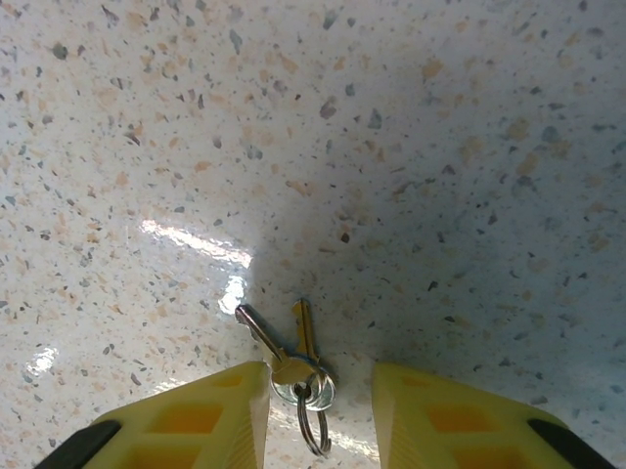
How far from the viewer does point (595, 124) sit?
0.070 metres

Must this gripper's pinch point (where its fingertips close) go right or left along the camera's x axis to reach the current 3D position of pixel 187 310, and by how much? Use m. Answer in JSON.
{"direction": "left", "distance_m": 0.034}

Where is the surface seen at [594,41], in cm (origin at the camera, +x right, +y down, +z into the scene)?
(4.9, -3.4, 6.6)

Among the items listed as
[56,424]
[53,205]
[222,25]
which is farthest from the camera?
[56,424]

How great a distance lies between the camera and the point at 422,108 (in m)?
0.075

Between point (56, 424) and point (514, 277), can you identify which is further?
point (56, 424)

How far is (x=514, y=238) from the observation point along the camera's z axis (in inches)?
3.08

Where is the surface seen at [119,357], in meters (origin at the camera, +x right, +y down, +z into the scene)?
(-0.056, 0.034, 0.109)

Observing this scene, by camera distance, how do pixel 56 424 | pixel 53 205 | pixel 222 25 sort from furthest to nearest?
pixel 56 424 → pixel 53 205 → pixel 222 25

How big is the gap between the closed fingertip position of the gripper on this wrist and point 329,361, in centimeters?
0.5

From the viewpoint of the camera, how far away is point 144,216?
0.094m

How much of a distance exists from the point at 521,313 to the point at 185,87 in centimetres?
8.8

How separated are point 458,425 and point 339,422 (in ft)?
0.122

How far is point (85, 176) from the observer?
0.307ft

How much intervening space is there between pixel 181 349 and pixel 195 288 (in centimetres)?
1.9

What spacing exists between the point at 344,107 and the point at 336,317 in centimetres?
4.7

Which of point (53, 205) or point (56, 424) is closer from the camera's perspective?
point (53, 205)

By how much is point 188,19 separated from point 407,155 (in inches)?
2.09

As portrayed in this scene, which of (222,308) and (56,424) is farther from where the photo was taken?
(56,424)

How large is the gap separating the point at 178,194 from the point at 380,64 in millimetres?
53

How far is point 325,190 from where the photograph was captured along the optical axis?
0.272ft

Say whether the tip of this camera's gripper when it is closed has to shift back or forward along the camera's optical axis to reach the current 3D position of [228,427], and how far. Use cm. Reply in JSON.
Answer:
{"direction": "back", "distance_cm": 3.0}

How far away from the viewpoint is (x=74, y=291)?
0.105m

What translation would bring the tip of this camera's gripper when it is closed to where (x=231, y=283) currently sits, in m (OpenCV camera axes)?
(-0.022, -0.023, 0.001)

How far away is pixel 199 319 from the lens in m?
0.099

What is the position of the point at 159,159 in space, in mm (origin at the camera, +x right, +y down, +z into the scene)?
(-36, -18, 88)

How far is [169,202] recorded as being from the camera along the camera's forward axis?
0.299ft
